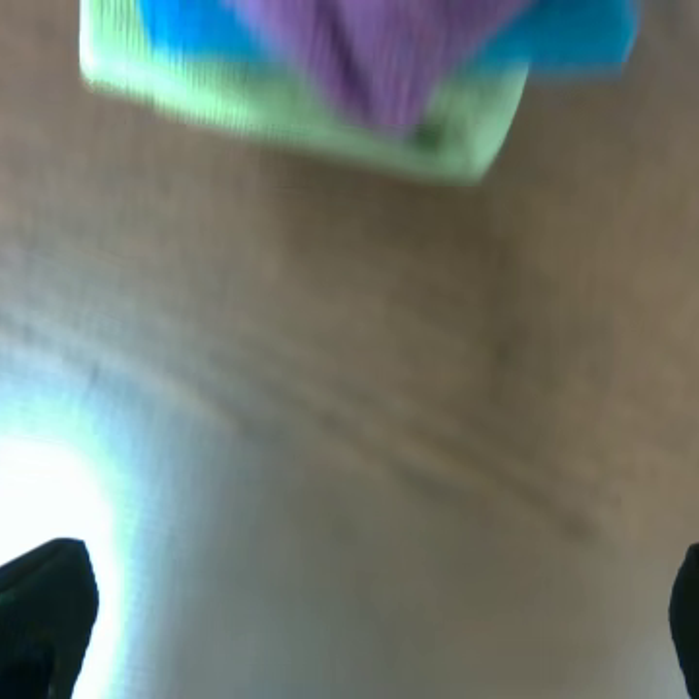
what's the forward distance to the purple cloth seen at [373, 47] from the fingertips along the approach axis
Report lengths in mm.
97
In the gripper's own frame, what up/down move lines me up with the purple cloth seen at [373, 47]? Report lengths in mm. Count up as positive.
71
